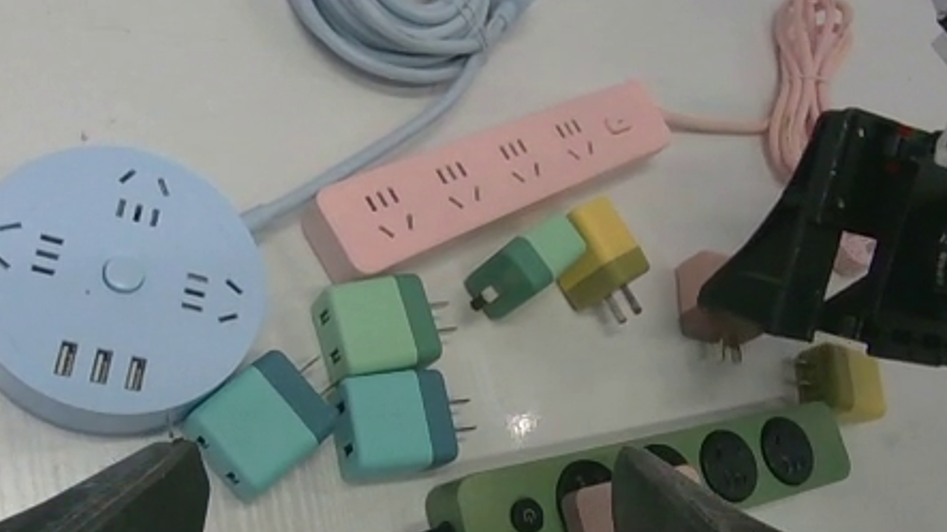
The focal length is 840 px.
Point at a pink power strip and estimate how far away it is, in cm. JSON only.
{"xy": [486, 189], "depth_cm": 40.1}
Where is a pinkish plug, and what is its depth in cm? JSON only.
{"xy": [593, 518], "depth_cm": 34.8}
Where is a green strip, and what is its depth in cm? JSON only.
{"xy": [764, 490], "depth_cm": 42.3}
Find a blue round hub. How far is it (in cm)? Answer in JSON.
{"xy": [116, 272], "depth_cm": 30.6}
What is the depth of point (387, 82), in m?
0.428
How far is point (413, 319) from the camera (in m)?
0.362
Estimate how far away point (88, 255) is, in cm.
30.5
